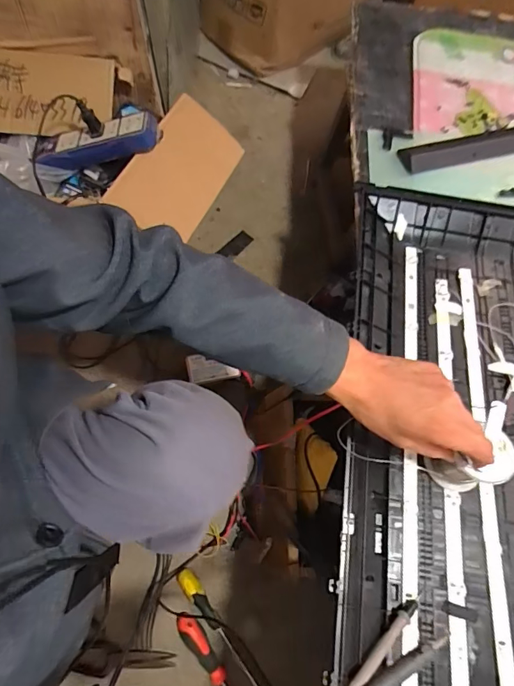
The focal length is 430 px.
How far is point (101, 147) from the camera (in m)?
0.627
